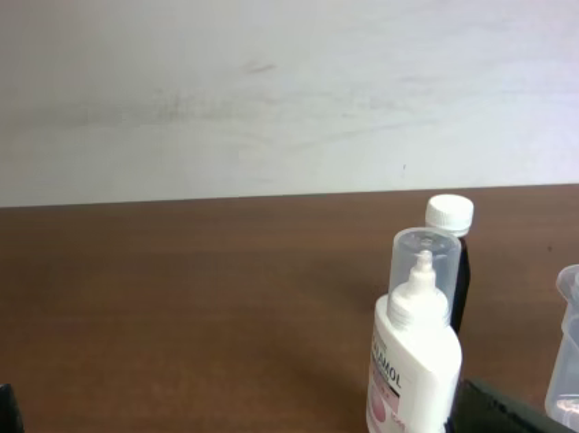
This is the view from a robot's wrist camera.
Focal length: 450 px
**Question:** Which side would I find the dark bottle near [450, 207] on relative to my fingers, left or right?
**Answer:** right

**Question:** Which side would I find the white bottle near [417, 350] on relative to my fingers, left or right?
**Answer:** right

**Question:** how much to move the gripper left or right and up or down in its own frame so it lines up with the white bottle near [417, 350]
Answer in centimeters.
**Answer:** 8.7 cm to the right; 6.7 cm down

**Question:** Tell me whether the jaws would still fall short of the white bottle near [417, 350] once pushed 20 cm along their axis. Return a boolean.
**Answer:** false

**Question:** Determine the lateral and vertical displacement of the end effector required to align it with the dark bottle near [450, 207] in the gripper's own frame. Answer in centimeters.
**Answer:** 14.4 cm to the right; 3.7 cm down

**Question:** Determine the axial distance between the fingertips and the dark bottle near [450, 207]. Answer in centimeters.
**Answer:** around 21.5 cm

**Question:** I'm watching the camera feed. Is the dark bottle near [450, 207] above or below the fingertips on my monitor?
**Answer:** above

